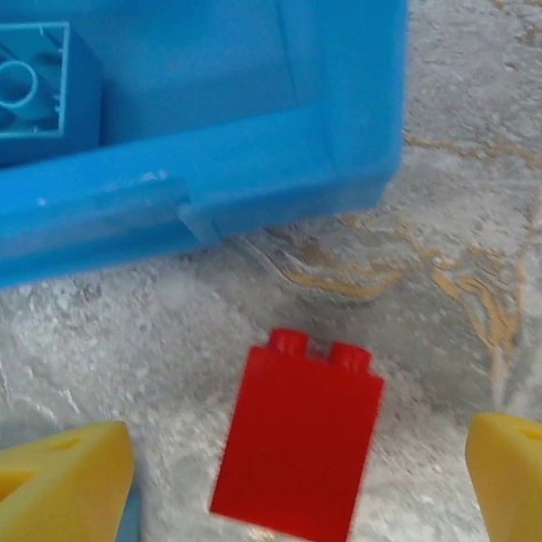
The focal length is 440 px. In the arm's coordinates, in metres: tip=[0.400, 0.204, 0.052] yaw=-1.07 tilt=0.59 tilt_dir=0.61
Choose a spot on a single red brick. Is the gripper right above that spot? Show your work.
Single red brick: at (298, 435)
Going straight down, the gripper lands at: (301, 430)
Gap right in the image ≈ -0.001 m
Gap up in the image ≈ -0.002 m
Image right, in the arm's axes = (cos(yaw), sin(yaw)) = (cos(-1.07), sin(-1.07)) = (0.480, -0.877)
Image up, in the arm's axes = (-sin(yaw), cos(yaw)) = (0.877, 0.480)
Move = gap right × image right + gap up × image up = -0.001 × (0.480, -0.877) + (-0.002) × (0.877, 0.480) = (-0.002, 0.000) m
Target = tip + move = (0.400, 0.204) + (-0.002, 0.000) = (0.398, 0.204) m
Distance to move = √((-0.002)² + 0.000²) = 0.002 m
Lined up (within 0.02 m)? 0.002 < 0.02, so yes
